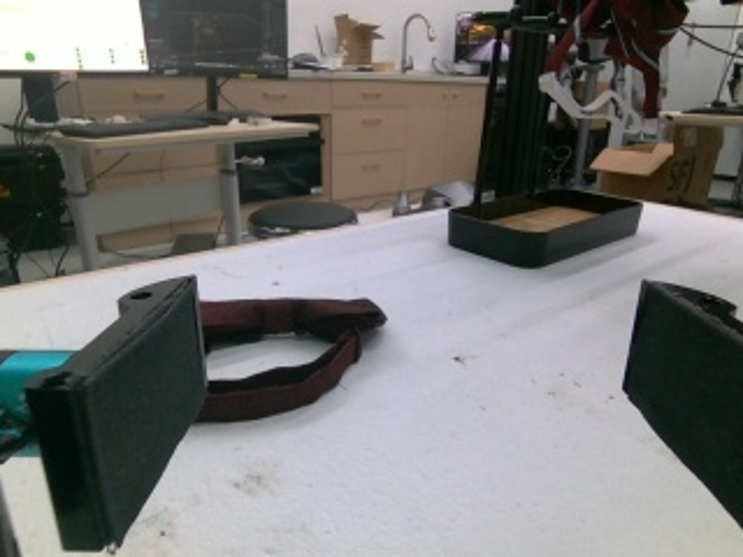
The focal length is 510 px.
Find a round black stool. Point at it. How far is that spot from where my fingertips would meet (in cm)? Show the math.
Where the fingertips would meet: pixel (407, 311), depth: about 11.4 cm
Round black stool: pixel (291, 216), depth: about 143.1 cm
Forward = object depth - fingertip depth = 143.1 - 11.4 = 131.7 cm
Right of the fingertips: about -21.8 cm
Down from the fingertips: about -18.2 cm
Distance = sqrt(forward^2 + right^2 + down^2) = sqrt(131.7^2 + (-21.8)^2 + (-18.2)^2) = 134.7 cm
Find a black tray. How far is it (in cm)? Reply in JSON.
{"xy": [530, 247], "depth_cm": 39.7}
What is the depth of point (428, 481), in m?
0.18
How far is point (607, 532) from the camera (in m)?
0.16
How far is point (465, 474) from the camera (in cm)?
18.7
